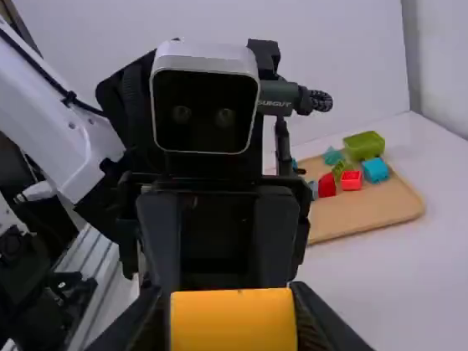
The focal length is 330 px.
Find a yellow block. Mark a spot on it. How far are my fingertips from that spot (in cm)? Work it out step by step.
Where the fingertips would meet: pixel (227, 301), depth ≈ 9.5 cm
Yellow block: pixel (228, 334), depth ≈ 8.1 cm
Forward = object depth - fingertip depth = 8.1 - 9.5 = -1.4 cm
Right of the fingertips ≈ 0.0 cm
Down from the fingertips ≈ 0.3 cm
Straight-line distance = sqrt(forward^2 + right^2 + down^2) = sqrt((-1.4)^2 + 0.0^2 + 0.3^2) = 1.4 cm
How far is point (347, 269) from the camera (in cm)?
43.4
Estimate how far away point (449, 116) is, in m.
0.683
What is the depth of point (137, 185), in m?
0.171
